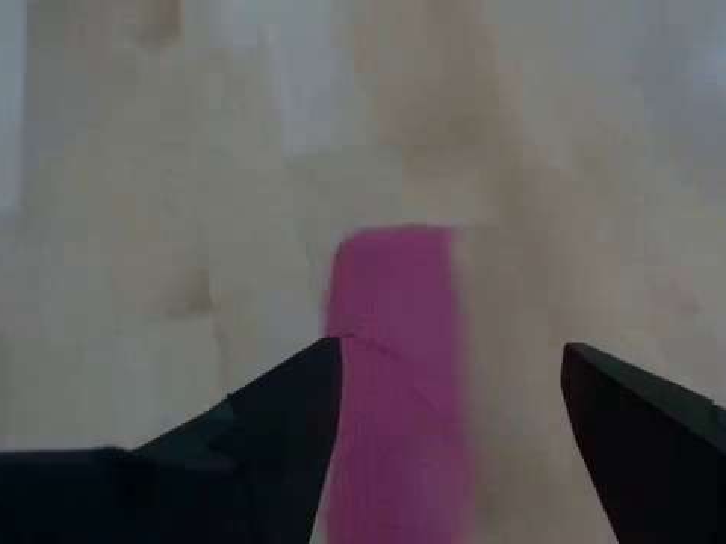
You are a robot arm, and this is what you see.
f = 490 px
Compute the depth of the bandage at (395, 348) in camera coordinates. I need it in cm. approximately 19.2 cm
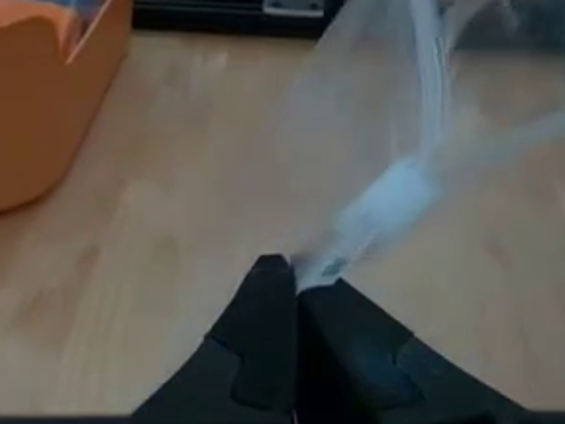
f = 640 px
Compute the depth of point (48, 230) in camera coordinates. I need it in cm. approximately 34.5 cm
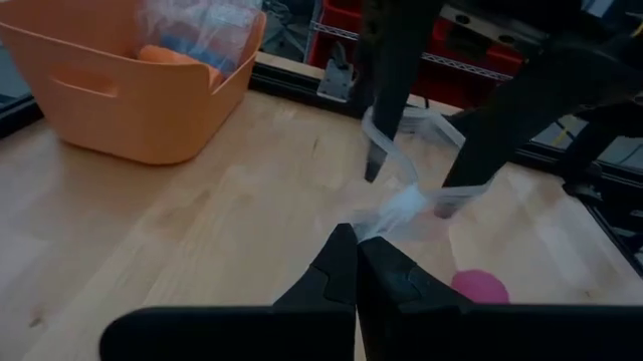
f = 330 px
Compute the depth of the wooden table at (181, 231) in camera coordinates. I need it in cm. approximately 28.7 cm
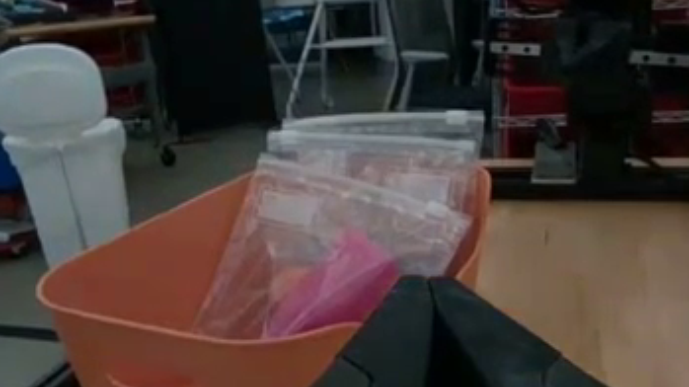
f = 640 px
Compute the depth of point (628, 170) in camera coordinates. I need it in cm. approximately 72.8 cm
